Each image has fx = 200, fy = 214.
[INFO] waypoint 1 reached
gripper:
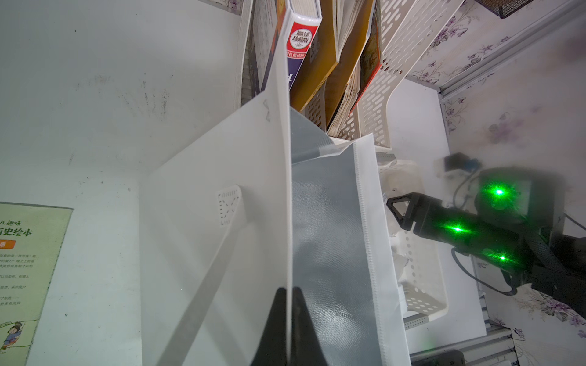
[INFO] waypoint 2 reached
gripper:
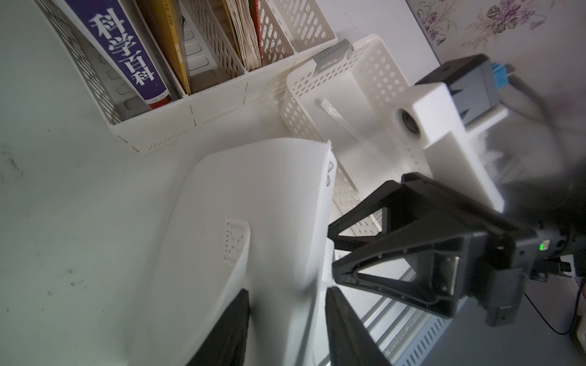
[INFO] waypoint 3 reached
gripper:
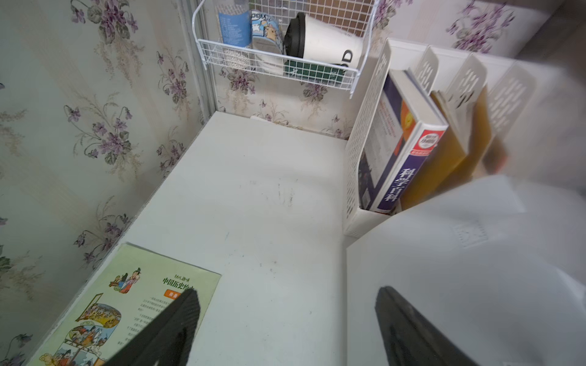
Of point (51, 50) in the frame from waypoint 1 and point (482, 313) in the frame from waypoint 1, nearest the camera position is point (51, 50) in the frame from waypoint 1.
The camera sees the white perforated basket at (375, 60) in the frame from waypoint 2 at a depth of 37.7cm.
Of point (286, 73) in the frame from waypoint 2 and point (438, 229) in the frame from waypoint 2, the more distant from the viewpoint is point (286, 73) in the frame from waypoint 2.
